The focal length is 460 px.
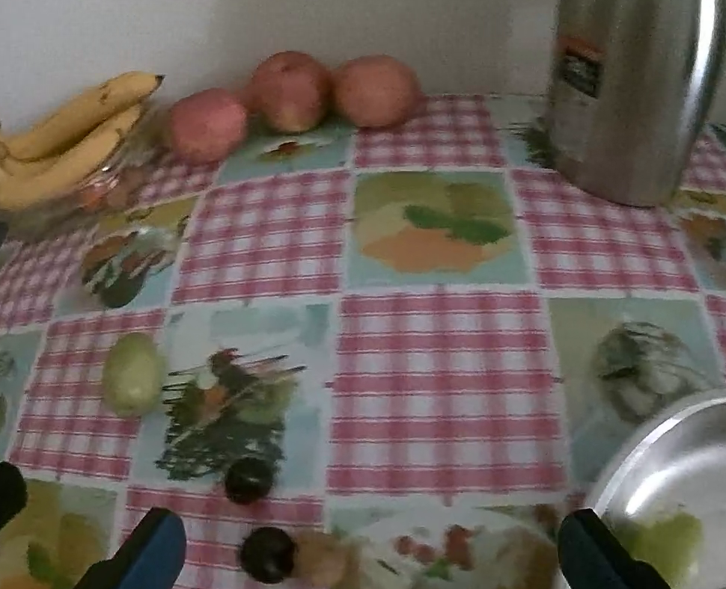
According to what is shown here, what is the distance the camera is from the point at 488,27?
374 millimetres

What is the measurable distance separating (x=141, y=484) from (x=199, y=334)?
104 millimetres

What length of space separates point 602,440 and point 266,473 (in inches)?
6.98

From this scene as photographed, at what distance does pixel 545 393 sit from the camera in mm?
231

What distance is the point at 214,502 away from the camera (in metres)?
0.219

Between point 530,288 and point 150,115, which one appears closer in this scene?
point 530,288

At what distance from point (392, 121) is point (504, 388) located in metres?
0.260

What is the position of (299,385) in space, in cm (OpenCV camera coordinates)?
(-3.6, 5.1, 25.5)

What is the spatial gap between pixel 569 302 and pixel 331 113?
290 mm

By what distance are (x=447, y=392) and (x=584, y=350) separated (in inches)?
3.41

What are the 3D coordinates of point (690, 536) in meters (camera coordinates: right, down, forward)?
(0.147, 0.099, 0.144)

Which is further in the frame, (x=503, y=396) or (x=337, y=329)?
(x=337, y=329)

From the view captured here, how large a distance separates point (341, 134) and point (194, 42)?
0.602 ft

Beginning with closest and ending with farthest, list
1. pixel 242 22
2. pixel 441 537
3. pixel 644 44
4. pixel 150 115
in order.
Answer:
pixel 441 537, pixel 644 44, pixel 242 22, pixel 150 115

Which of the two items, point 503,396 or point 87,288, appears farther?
point 87,288

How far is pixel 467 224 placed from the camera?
310 mm

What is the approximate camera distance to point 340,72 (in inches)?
14.83

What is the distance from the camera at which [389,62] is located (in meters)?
0.368

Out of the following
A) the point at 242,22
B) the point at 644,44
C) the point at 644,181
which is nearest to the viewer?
the point at 644,44

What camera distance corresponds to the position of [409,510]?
0.204m

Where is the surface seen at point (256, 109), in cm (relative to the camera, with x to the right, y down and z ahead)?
(-9.8, -17.7, 39.9)

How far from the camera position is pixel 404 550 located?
0.193 m

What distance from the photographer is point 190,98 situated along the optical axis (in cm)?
37.8
